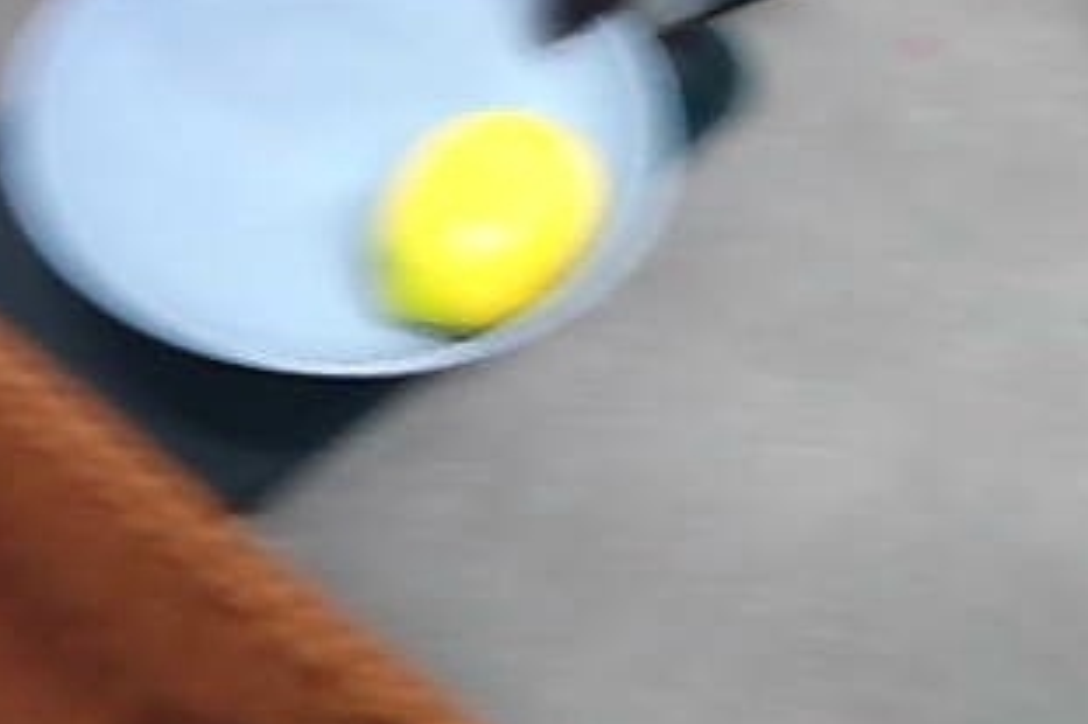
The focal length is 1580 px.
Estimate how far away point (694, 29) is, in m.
0.589
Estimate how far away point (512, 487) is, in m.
0.488
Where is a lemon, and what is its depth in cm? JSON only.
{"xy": [495, 204], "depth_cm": 46.7}
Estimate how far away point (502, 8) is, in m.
0.568
